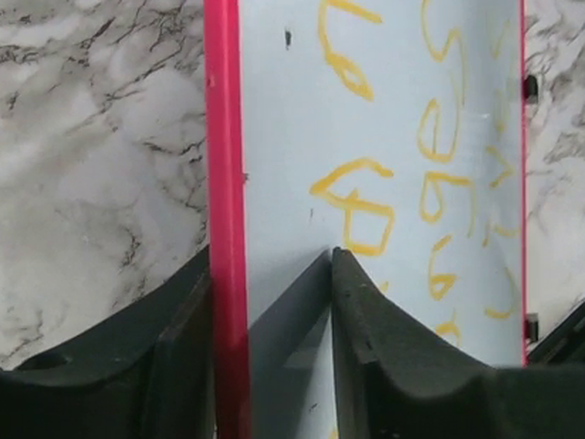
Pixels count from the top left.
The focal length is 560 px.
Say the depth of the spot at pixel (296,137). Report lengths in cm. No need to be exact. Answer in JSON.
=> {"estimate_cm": 13}
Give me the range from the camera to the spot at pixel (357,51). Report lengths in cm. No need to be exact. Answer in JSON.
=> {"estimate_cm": 16}
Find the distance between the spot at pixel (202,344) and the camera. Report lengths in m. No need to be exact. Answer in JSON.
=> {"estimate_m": 0.10}
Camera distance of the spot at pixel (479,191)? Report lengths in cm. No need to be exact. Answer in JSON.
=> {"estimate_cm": 25}
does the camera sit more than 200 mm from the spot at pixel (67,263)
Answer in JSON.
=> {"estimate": true}
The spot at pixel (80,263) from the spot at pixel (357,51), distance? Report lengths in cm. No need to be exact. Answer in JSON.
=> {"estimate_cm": 17}
